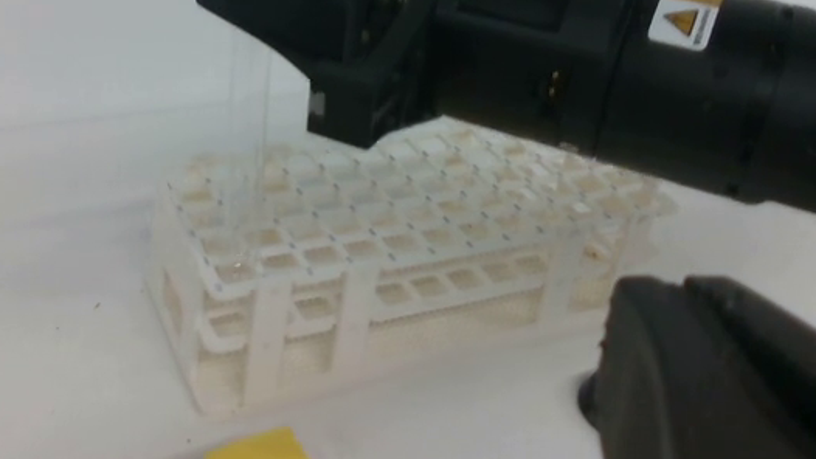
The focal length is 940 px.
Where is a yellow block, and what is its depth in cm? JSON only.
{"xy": [273, 453], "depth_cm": 37.1}
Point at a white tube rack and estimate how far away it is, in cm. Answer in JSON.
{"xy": [425, 281], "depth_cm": 43.9}
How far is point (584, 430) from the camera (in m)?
0.420
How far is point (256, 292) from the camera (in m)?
0.381
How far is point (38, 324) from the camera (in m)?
0.447
